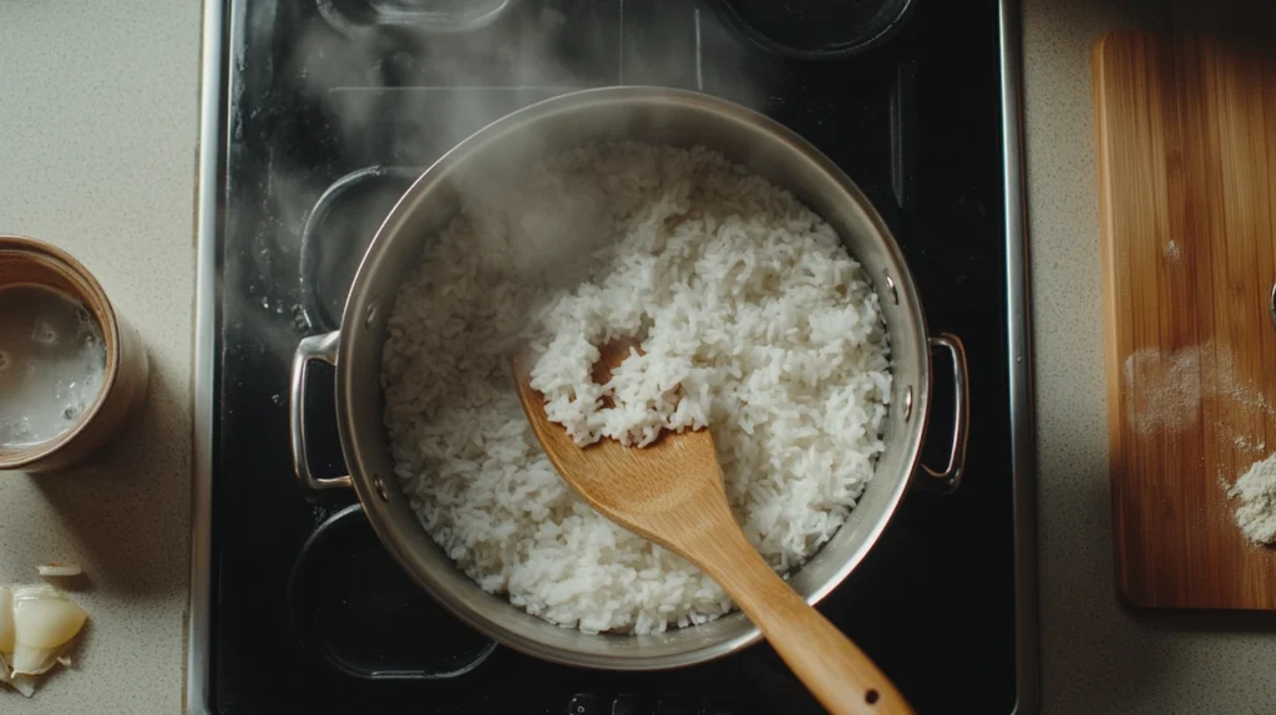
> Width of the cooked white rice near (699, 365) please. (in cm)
Approx. 24.3 centimetres.
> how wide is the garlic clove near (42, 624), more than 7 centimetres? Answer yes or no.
No.
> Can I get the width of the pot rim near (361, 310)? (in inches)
Approx. 10.2 inches.
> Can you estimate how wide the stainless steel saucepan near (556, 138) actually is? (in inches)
Approx. 10.4 inches.
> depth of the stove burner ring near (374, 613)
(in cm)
Approx. 62.7 centimetres.
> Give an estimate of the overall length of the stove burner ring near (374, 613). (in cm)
Approx. 10.5 centimetres.
